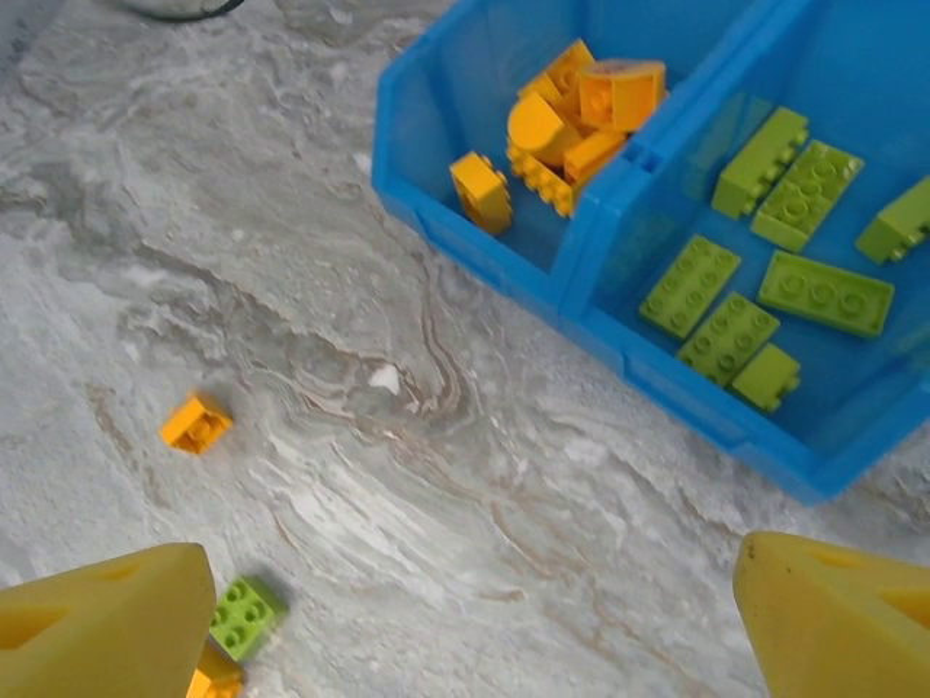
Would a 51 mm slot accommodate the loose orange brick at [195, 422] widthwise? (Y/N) Y
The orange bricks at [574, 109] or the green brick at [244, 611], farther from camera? I'd go with the orange bricks.
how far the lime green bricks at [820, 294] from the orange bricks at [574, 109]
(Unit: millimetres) Close to 194 mm.
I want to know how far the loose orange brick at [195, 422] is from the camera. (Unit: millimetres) 356 mm.
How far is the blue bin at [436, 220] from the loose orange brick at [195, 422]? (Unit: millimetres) It comes to 197 mm.
